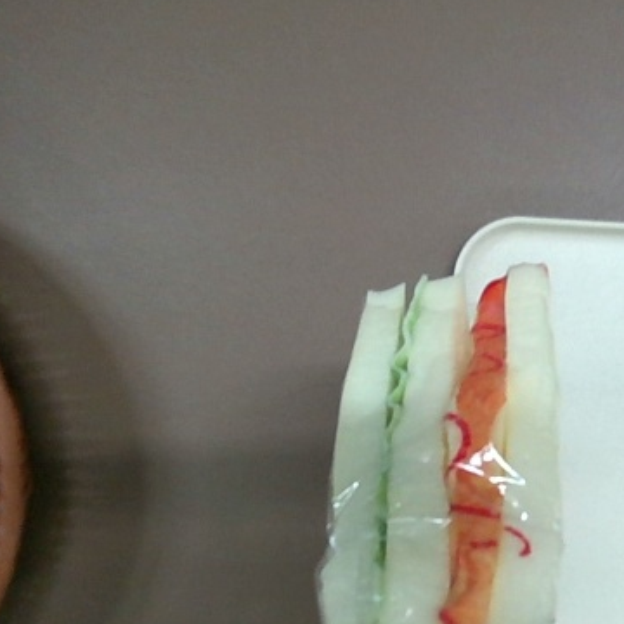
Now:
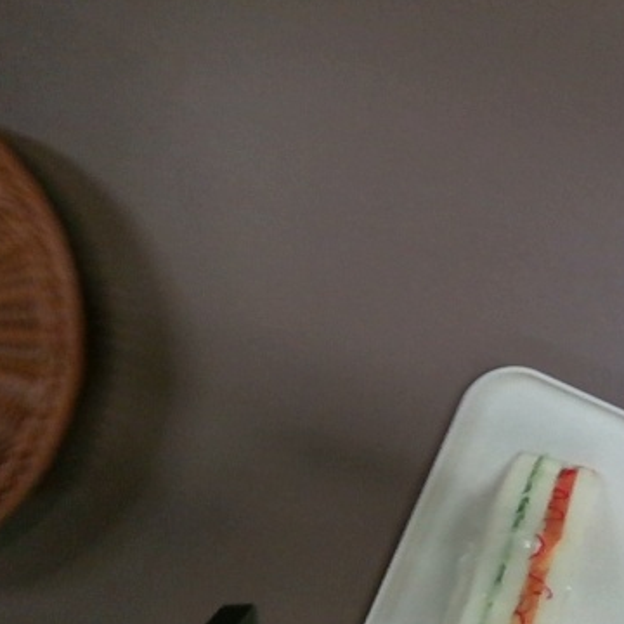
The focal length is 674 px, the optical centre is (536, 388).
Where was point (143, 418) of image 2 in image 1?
[124, 433]
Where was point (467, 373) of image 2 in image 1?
[450, 250]
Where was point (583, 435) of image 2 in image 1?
[598, 268]
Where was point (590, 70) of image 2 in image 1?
out of view
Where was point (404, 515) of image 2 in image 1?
hidden
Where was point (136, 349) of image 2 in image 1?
[85, 362]
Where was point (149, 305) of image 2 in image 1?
[81, 309]
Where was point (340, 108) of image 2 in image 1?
[200, 10]
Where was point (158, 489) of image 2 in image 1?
[172, 502]
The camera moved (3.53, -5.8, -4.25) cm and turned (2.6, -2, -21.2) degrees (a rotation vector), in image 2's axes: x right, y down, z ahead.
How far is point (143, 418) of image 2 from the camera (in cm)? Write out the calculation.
In image 1: (124, 433)
Lens distortion: small
With the camera's turn undone = (124, 433) rotated by (-2.6, 2, 21.2) degrees = (161, 317)
Disparity in y = 317 - 418 = -101 px
Pixels from centre = 317 - 388 = -71 px
Depth = (focal length · move down - pixels from centre · move ahead) / disparity = (674 · (-5.8) - (-71) · (-4.25)) / (-101) = (-3909.2 - 301.75) / (-101) = -4210.95 / (-101) = 41.7 cm
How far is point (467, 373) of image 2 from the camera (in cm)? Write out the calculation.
In image 1: (450, 250)
Lens distortion: small
With the camera's turn undone = (450, 250) rotated by (-2.6, 2, 21.2) degrees = (523, 264)
Disparity in y = 264 - 373 = -109 px
Pixels from centre = 264 - 388 = -124 px
Depth = (focal length · move down - pixels from centre · move ahead) / disparity = (674 · (-5.8) - (-124) · (-4.25)) / (-109) = (-3909.2 - 527) / (-109) = -4436.2 / (-109) = 40.7 cm
